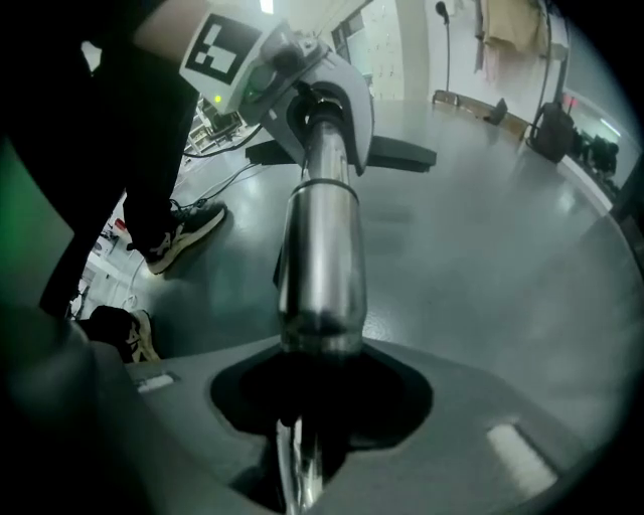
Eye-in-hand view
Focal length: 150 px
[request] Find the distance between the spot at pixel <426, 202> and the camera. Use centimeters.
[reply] around 24.5 cm
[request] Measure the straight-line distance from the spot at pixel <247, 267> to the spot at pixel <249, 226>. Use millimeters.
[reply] around 109 mm
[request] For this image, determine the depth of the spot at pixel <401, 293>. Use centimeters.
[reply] around 17.7 cm
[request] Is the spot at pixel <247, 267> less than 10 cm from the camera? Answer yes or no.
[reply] no
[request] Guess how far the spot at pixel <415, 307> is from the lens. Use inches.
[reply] around 6.5 in
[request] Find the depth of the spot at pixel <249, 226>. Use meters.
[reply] around 0.317 m
